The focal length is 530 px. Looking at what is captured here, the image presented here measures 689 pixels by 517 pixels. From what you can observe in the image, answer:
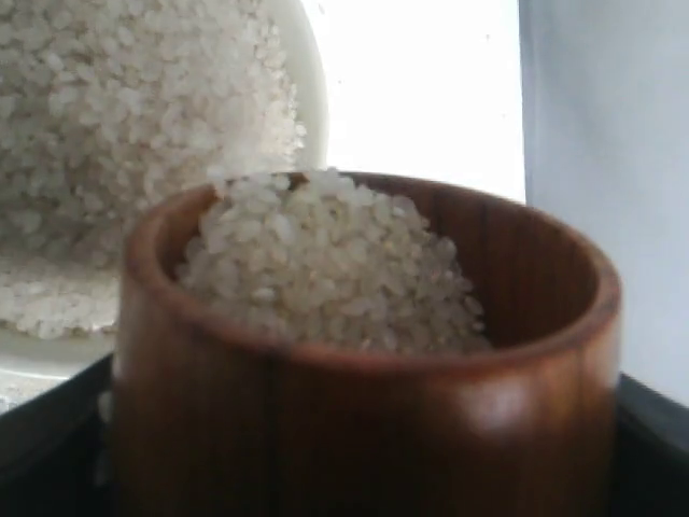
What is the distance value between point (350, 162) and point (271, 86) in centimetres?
9.6

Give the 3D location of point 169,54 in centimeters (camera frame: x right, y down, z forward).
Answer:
(-4.6, -4.9, 14.3)

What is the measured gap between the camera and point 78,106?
130 millimetres

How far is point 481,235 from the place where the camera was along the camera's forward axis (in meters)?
0.114

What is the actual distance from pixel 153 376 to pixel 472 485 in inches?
1.56

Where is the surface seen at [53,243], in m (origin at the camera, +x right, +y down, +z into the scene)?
(-0.072, 0.002, 0.133)

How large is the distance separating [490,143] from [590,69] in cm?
10.7

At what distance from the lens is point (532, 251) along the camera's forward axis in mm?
105

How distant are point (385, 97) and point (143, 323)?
22.1 cm

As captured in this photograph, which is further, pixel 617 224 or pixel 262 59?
pixel 617 224

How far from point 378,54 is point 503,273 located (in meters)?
0.178

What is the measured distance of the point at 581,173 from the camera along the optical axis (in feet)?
1.342

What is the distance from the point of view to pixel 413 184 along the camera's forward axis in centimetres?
12.0

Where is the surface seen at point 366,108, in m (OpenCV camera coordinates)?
(0.011, -0.062, 0.259)

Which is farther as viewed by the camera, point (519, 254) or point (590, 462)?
point (519, 254)

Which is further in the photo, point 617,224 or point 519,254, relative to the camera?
point 617,224

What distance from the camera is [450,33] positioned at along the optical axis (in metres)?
0.297

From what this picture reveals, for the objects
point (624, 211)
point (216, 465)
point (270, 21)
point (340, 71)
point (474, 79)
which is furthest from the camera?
point (624, 211)

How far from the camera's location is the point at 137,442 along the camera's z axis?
0.228 feet

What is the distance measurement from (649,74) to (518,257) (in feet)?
1.036

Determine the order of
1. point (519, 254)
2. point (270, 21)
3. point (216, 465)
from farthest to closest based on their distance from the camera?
point (270, 21)
point (519, 254)
point (216, 465)

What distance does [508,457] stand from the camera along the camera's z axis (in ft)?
0.199

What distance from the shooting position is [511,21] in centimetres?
33.6
